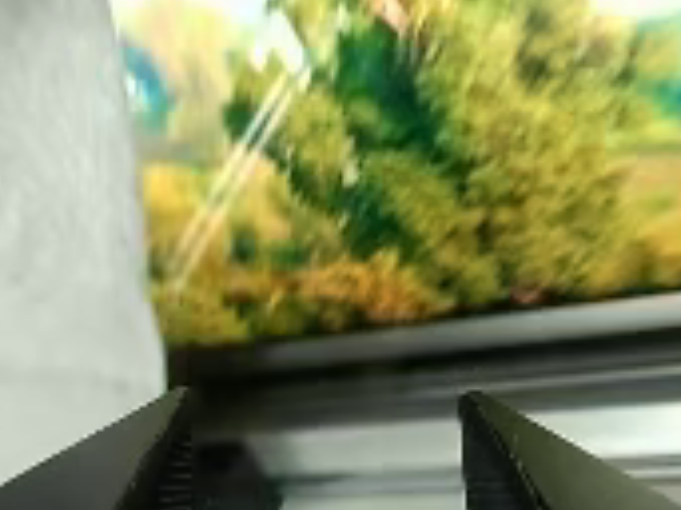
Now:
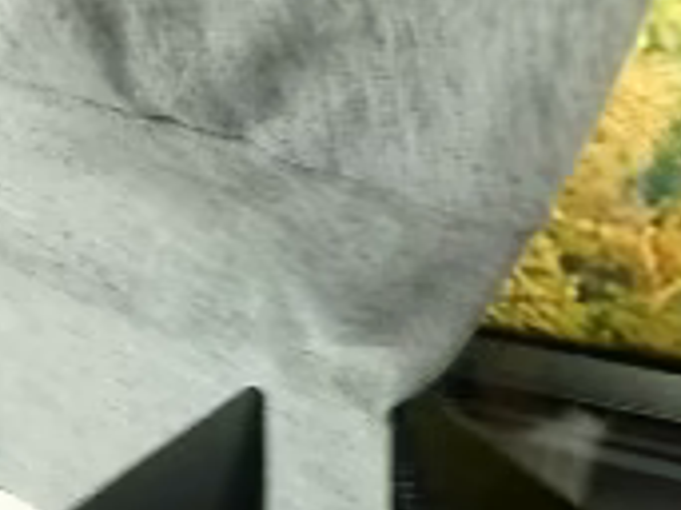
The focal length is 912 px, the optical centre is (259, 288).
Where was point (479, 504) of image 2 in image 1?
on the gripper
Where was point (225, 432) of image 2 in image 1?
on the gripper
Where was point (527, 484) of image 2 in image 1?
on the gripper
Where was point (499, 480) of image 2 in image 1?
on the gripper
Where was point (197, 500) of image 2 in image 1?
on the gripper
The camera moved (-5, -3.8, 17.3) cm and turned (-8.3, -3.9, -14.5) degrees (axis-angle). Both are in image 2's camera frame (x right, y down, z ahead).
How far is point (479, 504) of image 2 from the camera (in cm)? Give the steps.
Match in image 1: it moves with the camera, so can't triangulate
Depth ~ 12.4 cm
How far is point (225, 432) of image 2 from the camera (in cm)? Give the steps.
Match in image 1: it moves with the camera, so can't triangulate
Depth ~ 14.7 cm
